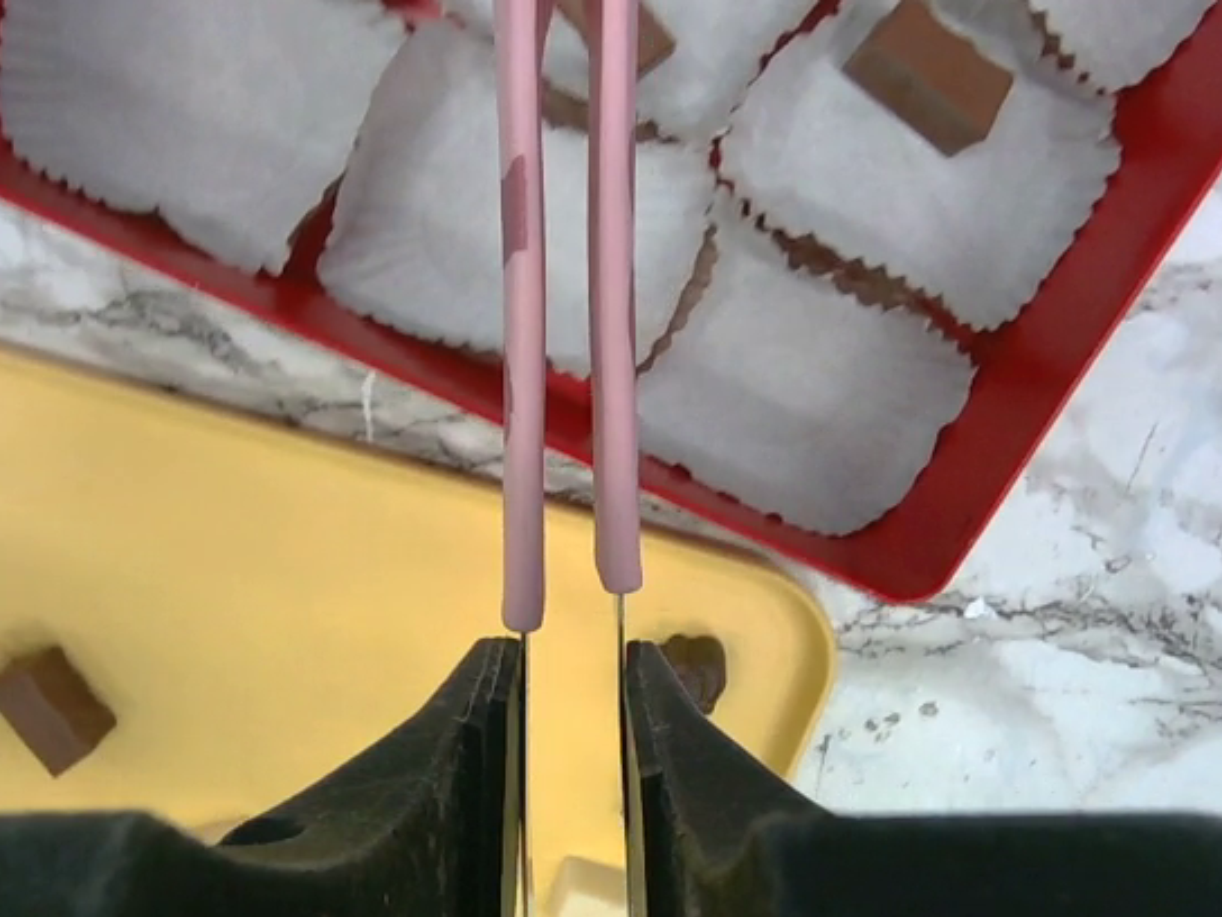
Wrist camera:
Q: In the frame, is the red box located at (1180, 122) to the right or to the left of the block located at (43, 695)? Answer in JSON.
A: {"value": "right"}
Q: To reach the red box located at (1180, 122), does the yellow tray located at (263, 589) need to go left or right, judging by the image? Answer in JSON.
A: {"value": "right"}
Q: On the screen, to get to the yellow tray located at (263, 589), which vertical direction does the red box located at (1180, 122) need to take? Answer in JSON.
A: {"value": "down"}
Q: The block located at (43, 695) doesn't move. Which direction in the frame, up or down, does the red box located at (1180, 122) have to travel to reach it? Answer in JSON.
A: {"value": "down"}
